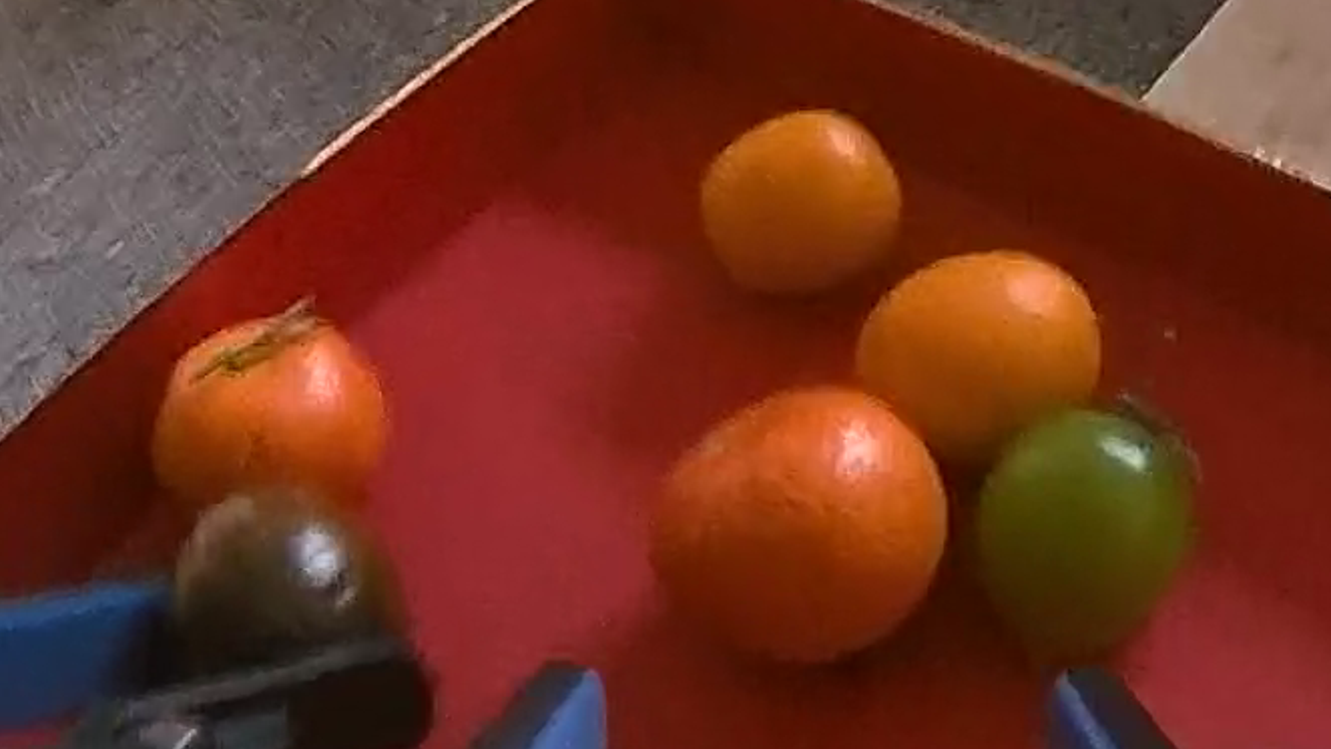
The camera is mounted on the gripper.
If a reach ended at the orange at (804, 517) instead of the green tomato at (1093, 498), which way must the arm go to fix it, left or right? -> Right
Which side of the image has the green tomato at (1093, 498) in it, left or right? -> Right
